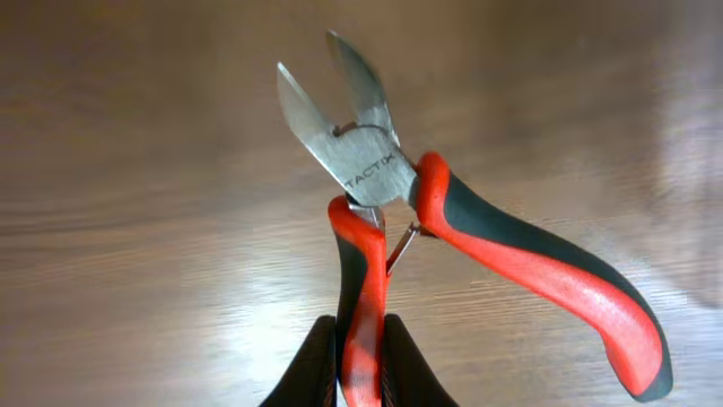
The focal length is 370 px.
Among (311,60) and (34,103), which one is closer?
(311,60)

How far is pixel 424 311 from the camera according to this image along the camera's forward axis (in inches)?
7.13

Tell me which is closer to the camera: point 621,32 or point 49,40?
point 621,32

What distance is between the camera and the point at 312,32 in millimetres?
133

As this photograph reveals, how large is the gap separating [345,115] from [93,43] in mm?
105

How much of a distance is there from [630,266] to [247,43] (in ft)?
0.599

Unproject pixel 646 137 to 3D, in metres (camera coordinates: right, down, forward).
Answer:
(0.105, -0.025, 0.134)

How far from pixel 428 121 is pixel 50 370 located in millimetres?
290

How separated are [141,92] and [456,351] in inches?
7.50

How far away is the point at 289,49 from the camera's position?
0.137 m

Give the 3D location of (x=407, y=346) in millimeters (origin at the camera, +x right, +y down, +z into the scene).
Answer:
(9, 29, 74)

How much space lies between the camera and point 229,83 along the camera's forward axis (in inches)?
5.71

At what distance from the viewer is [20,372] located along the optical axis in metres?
0.246

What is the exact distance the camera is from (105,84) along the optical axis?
15.2 centimetres

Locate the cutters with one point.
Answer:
(373, 170)

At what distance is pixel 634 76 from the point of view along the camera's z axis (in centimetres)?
12.6

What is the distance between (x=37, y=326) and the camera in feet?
0.732

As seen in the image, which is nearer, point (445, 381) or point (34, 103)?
point (34, 103)
